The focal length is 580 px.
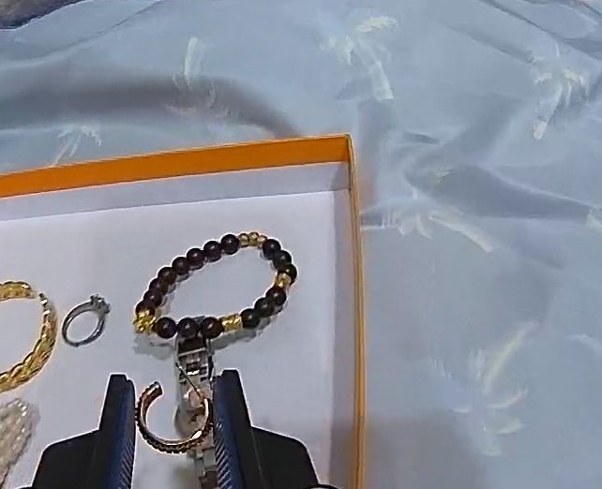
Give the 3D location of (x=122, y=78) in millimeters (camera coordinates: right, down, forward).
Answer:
(-90, -87, 283)

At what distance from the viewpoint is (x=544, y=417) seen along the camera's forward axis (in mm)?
182

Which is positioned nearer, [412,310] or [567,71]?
[412,310]

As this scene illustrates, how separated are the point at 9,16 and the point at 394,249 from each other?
311 millimetres

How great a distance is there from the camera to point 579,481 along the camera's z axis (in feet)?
0.538

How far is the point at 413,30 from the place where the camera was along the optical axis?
0.274 meters

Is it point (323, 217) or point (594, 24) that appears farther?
point (594, 24)

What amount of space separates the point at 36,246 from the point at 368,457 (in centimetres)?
19.0

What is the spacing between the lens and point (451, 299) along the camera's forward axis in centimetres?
22.2

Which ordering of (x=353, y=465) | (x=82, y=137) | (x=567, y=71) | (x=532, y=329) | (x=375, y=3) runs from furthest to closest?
(x=82, y=137), (x=375, y=3), (x=567, y=71), (x=532, y=329), (x=353, y=465)

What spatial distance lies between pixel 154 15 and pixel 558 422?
26.6 centimetres

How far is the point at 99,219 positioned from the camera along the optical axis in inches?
10.80

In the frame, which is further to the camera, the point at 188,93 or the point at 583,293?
the point at 188,93

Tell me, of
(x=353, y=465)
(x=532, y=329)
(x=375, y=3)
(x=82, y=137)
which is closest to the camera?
(x=353, y=465)

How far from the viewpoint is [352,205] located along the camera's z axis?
23.7cm

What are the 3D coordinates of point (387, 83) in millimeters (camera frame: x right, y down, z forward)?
(44, -77, 272)

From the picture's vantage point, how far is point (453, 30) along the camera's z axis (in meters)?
0.270

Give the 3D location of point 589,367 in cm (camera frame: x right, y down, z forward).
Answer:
(10.7, 4.3, 19.1)

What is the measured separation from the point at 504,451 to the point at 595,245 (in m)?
0.098

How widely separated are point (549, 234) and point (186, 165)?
16.5 centimetres

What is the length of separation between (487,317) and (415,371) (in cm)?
3.6

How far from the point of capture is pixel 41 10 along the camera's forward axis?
1.149ft

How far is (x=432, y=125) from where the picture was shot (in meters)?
0.264
